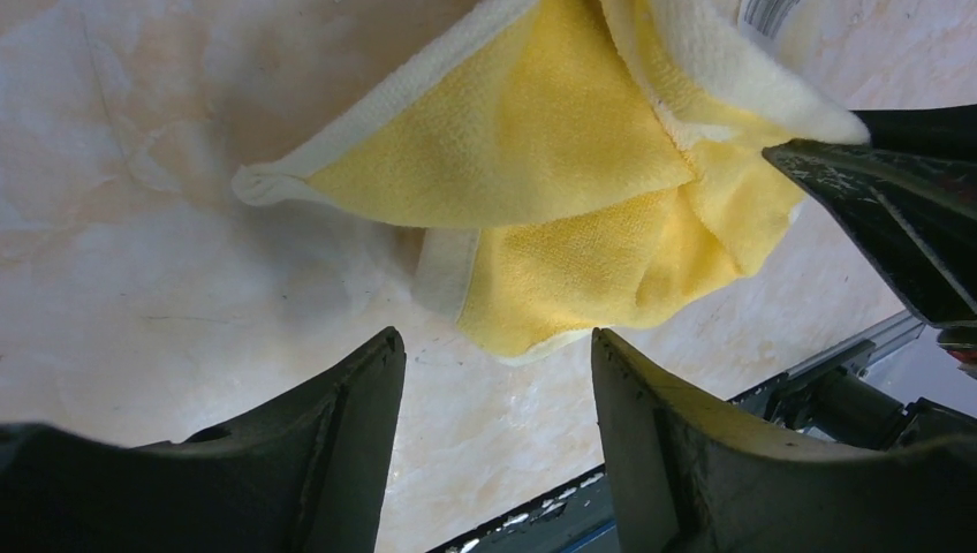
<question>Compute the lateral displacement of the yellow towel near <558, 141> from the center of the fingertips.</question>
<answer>0.7 inches to the right</answer>
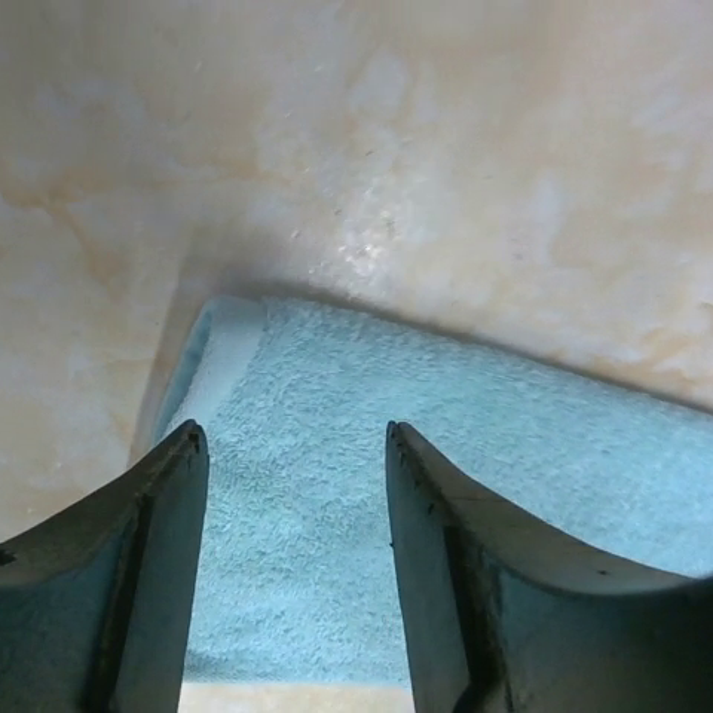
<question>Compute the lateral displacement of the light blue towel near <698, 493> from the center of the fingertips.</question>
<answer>6.6 inches to the right</answer>
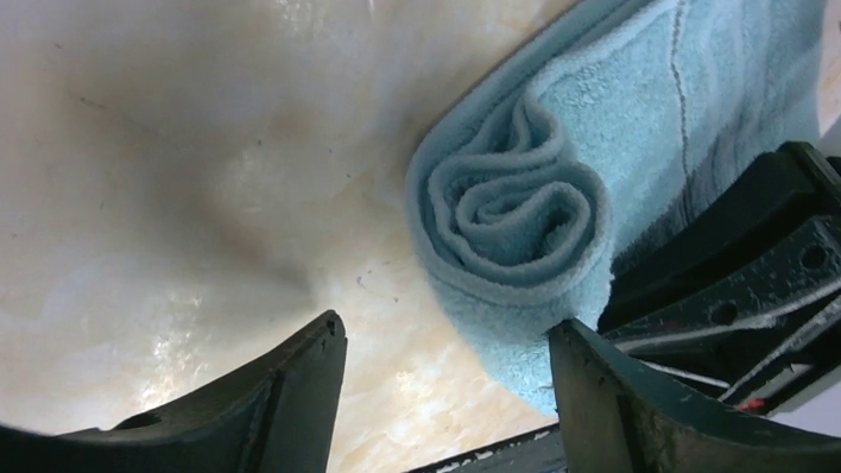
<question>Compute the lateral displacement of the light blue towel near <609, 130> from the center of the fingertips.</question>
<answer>2.1 inches to the right</answer>
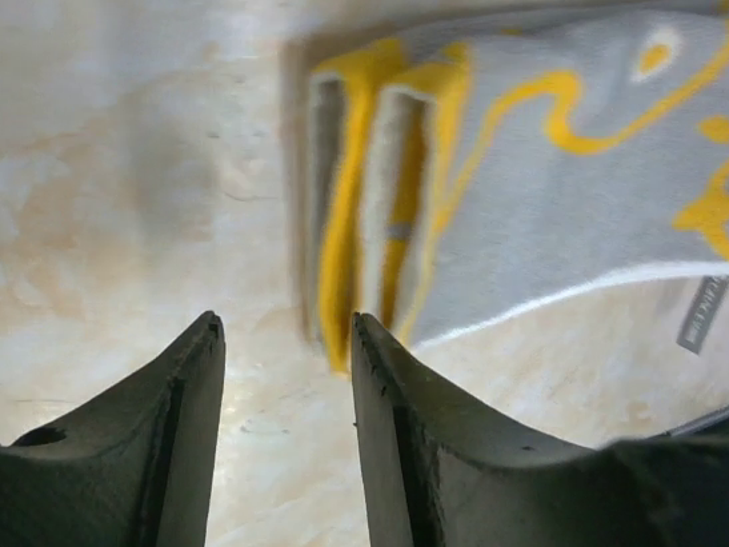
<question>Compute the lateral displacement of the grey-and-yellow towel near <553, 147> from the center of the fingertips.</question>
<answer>3.6 inches to the right</answer>
